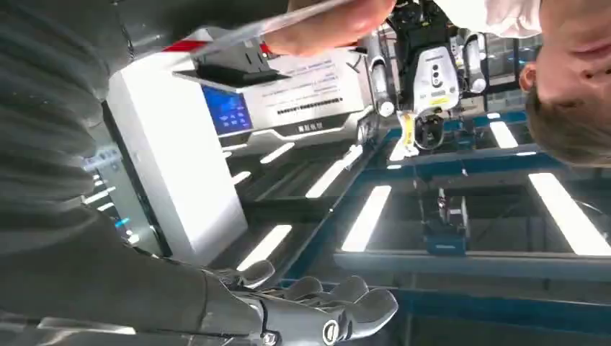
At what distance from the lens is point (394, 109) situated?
6.498ft

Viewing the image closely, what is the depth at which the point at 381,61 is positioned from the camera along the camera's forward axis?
1.868m

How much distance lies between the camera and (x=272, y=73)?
1.407m
